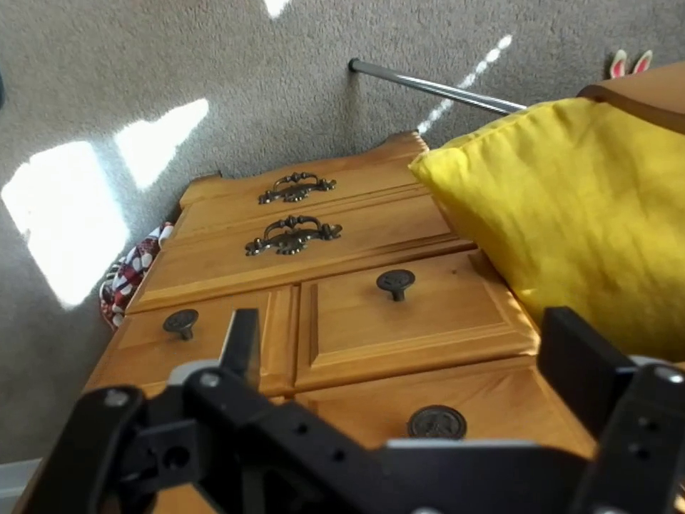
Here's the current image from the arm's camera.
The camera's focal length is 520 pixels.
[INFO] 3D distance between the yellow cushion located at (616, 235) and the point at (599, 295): 2 in
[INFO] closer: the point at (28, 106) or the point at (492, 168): the point at (492, 168)
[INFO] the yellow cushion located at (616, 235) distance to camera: 15 in
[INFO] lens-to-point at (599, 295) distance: 16 in
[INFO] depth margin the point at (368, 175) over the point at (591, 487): 25 in
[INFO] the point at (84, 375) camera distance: 41 in
